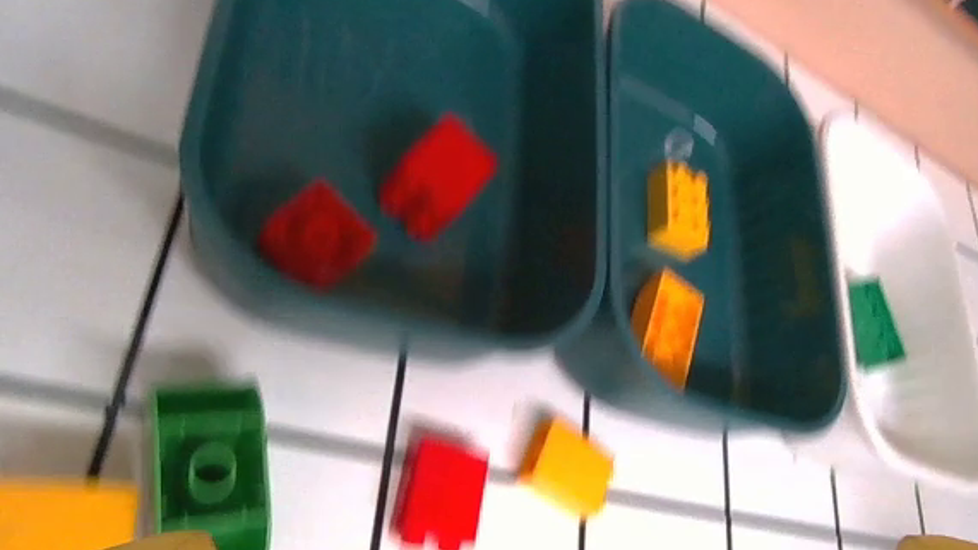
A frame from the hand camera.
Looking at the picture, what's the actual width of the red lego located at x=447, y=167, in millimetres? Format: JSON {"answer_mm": 33}
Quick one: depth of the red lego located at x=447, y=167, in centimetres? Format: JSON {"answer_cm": 29.9}
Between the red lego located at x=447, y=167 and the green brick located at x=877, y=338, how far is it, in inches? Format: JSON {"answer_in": 13.4}
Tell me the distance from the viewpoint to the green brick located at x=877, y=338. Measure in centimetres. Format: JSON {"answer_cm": 47.8}
